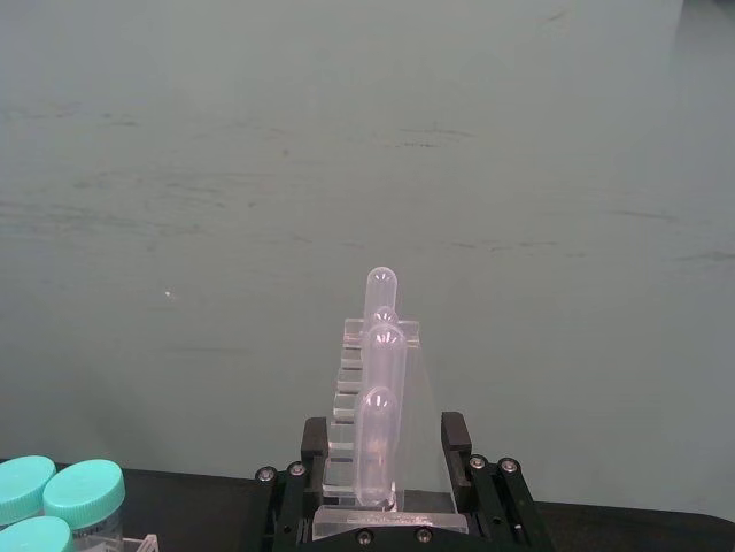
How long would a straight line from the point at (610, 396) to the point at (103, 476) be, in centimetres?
approx. 63.7 cm
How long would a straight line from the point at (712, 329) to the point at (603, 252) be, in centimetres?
approx. 19.7 cm
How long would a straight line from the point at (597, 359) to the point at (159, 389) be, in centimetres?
approx. 64.1 cm
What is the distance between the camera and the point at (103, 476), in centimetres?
approx. 22.6 cm
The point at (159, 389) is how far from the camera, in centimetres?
approx. 68.7 cm
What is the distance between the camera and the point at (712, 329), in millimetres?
approx. 602 mm
